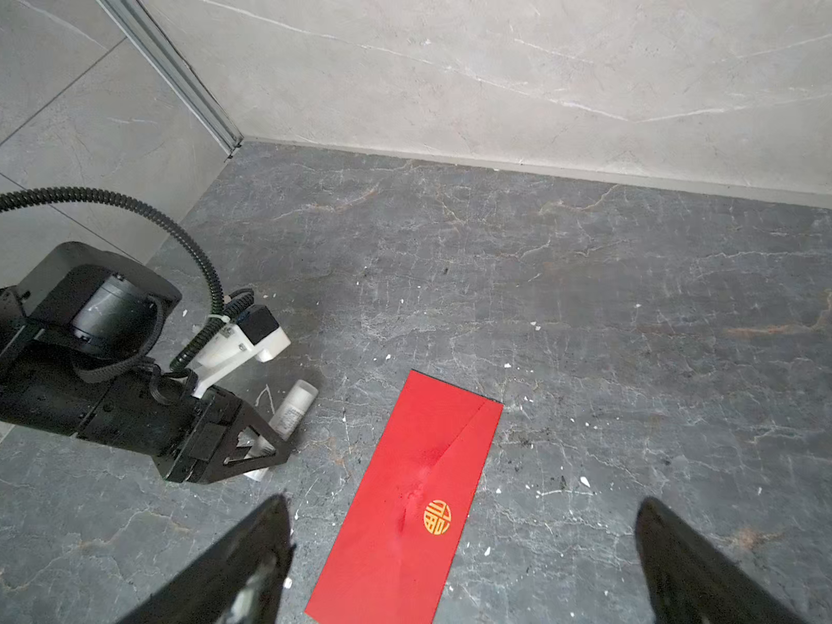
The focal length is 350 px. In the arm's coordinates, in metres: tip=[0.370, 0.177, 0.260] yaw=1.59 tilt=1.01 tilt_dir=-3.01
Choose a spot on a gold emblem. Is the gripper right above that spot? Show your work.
Gold emblem: pixel (439, 512)
Where the gripper would land: (512, 524)
Error right in the image ~ -0.066 m
Error up in the image ~ 0.010 m
Image right, in the arm's axes = (cos(yaw), sin(yaw)) = (cos(1.59), sin(1.59)) = (-0.019, 1.000)
Image up, in the arm's axes = (-sin(yaw), cos(yaw)) = (-1.000, -0.019)
Move = error right * image right + error up * image up = -0.066 * (-0.019, 1.000) + 0.010 * (-1.000, -0.019) = (-0.009, -0.066) m
New position = tip + move = (0.370, 0.177) + (-0.009, -0.066) = (0.361, 0.111) m
Length of the move = sqrt((-0.009)**2 + (-0.066)**2) = 0.067 m
Lined up (within 0.02 m)? 0.067 >= 0.02, so no
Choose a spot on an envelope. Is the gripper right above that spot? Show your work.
Envelope: pixel (383, 575)
Where the gripper would land: (512, 524)
Error right in the image ~ -0.116 m
Error up in the image ~ -0.035 m
Image right, in the arm's axes = (cos(yaw), sin(yaw)) = (cos(1.59), sin(1.59)) = (-0.019, 1.000)
Image up, in the arm's axes = (-sin(yaw), cos(yaw)) = (-1.000, -0.019)
Move = error right * image right + error up * image up = -0.116 * (-0.019, 1.000) + (-0.035) * (-1.000, -0.019) = (0.037, -0.115) m
New position = tip + move = (0.370, 0.177) + (0.037, -0.115) = (0.407, 0.062) m
Length of the move = sqrt(0.037**2 + (-0.115)**2) = 0.121 m
Lined up (within 0.02 m)? 0.121 >= 0.02, so no
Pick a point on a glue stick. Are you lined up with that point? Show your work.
Glue stick: pixel (303, 393)
Where the gripper would land: (512, 524)
Error right in the image ~ -0.226 m
Error up in the image ~ 0.125 m
Image right, in the arm's axes = (cos(yaw), sin(yaw)) = (cos(1.59), sin(1.59)) = (-0.019, 1.000)
Image up, in the arm's axes = (-sin(yaw), cos(yaw)) = (-1.000, -0.019)
Move = error right * image right + error up * image up = -0.226 * (-0.019, 1.000) + 0.125 * (-1.000, -0.019) = (-0.121, -0.228) m
New position = tip + move = (0.370, 0.177) + (-0.121, -0.228) = (0.249, -0.051) m
Length of the move = sqrt((-0.121)**2 + (-0.228)**2) = 0.258 m
Lined up (within 0.02 m)? 0.258 >= 0.02, so no
